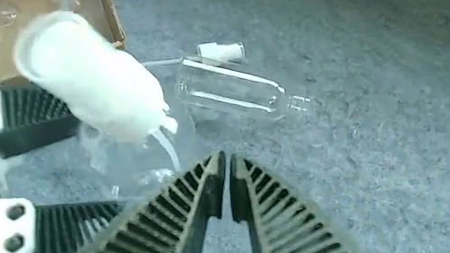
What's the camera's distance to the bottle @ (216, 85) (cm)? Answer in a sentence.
Looking through the camera, the bottle @ (216, 85) is about 36.5cm away.
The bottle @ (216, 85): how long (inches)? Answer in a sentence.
The object referred to as the bottle @ (216, 85) is roughly 4.7in long.
